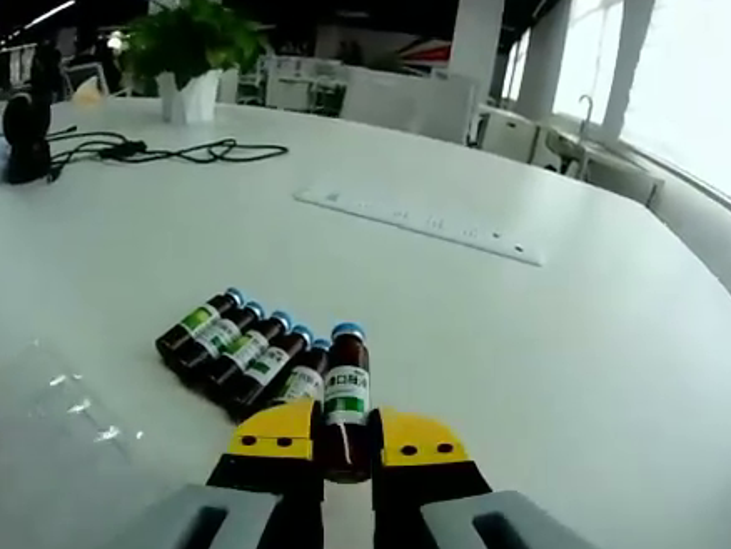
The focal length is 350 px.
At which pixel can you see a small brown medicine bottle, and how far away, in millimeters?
(346, 381), 109 millimeters

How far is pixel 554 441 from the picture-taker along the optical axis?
0.173 metres

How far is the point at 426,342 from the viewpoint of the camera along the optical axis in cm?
23.8

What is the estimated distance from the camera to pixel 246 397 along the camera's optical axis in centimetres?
16.3

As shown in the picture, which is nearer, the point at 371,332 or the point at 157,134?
the point at 371,332

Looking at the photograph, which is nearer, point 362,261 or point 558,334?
point 558,334

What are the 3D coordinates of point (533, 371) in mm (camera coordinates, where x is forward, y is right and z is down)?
(223, 117, 70)

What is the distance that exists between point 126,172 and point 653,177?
5.974ft

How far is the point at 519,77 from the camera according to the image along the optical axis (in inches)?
180.60

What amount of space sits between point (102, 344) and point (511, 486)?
0.830 ft

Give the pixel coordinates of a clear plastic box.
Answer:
(64, 402)

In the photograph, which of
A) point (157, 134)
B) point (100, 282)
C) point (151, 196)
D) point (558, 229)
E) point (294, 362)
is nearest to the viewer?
point (294, 362)

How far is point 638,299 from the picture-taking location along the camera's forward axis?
1.054ft

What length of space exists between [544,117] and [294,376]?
4.480 meters

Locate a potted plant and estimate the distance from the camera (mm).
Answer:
(202, 25), 545 mm

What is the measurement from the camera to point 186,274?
25.7 centimetres

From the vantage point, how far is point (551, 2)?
3.362m

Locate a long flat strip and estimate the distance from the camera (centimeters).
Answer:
(419, 222), 39.9 centimeters

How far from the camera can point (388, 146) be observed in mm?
713

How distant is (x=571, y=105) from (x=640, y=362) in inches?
138.08

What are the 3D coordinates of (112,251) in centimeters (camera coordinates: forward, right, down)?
(26.1, -22.9, -1.5)
